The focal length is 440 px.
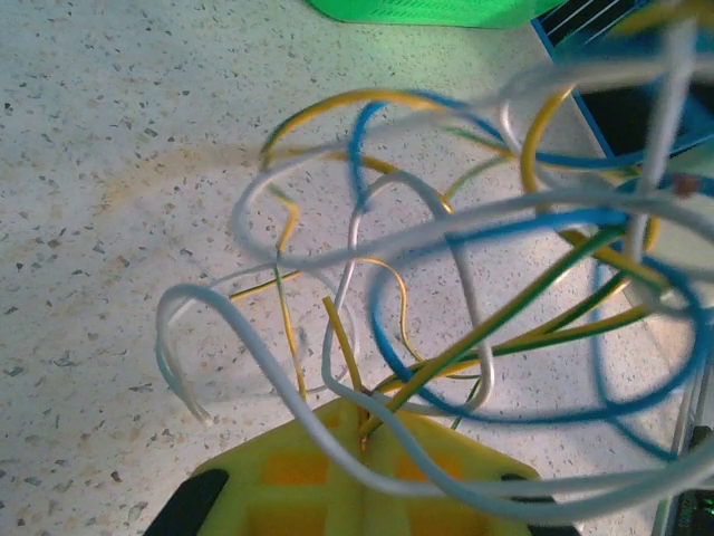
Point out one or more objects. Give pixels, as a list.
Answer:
- yellow wire (346, 351)

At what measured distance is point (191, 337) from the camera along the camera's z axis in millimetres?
155

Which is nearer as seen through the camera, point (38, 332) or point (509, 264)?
point (38, 332)

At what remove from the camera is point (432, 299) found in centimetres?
23.7

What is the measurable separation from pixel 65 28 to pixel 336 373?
173mm

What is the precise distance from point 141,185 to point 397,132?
16.0cm

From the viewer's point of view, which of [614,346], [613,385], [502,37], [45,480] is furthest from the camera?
[502,37]

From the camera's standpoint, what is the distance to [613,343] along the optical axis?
349mm

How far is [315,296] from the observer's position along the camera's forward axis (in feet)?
0.632

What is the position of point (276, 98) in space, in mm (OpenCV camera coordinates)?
(-41, -85, 219)

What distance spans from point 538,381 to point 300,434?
236 mm

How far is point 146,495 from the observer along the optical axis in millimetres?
131

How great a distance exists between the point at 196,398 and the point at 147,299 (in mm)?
38

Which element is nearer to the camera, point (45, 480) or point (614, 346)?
point (45, 480)

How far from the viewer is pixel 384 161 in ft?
0.829

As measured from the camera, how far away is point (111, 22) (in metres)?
0.177

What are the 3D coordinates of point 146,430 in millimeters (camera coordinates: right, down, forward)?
(-67, 52, 137)

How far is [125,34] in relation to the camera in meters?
0.180
